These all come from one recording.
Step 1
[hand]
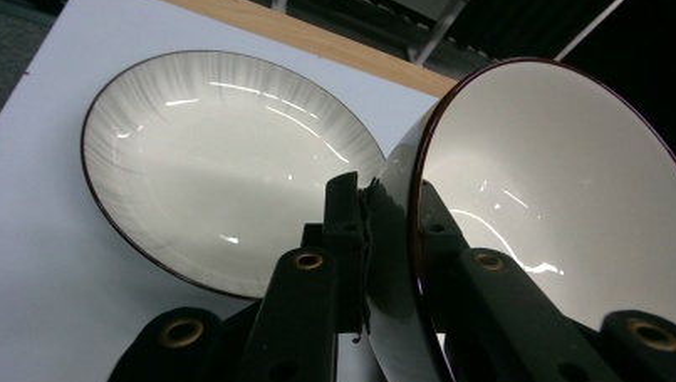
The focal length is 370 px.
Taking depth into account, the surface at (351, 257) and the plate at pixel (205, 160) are 173 mm apart.
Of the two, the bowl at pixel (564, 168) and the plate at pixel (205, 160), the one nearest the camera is the bowl.
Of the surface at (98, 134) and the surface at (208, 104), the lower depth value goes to the surface at (98, 134).
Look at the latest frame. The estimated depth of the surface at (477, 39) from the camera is 2266 mm.
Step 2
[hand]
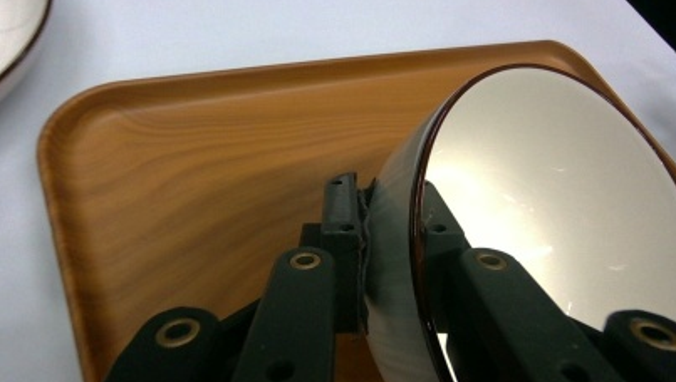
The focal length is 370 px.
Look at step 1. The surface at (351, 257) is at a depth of 81 mm.
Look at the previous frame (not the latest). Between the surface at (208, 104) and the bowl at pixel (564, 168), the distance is 216 mm.
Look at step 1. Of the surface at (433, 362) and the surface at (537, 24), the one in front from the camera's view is the surface at (433, 362).
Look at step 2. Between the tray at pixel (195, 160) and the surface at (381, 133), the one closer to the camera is the tray at pixel (195, 160).
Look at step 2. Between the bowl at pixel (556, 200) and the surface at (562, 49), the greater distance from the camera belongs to the surface at (562, 49).
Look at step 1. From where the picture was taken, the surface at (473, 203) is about 176 mm away.
